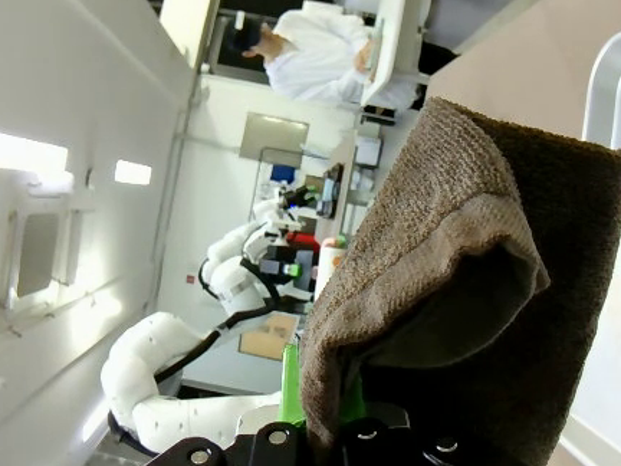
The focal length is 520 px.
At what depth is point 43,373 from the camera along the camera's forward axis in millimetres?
3292

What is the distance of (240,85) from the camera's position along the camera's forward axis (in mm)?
6197

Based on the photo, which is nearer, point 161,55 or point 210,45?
point 161,55

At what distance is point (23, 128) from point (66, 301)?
1490mm

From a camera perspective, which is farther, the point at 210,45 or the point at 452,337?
the point at 210,45

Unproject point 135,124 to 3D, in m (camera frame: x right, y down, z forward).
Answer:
(-1.569, -0.971, 4.483)

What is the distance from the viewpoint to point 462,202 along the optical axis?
0.10 metres

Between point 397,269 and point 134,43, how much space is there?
4.46 m

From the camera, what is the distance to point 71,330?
146.12 inches

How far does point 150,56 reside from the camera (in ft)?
14.58

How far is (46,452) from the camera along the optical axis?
3.31 meters

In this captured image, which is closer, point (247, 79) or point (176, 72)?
point (176, 72)

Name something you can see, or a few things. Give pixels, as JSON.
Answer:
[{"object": "brown cloth", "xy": [475, 252]}]

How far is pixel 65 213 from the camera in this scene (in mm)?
3337

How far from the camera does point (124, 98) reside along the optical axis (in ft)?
13.41

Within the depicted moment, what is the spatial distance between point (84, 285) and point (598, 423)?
408.1 centimetres

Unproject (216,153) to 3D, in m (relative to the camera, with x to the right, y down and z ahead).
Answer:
(-1.107, -0.936, 6.076)

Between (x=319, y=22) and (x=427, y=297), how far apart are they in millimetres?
2510
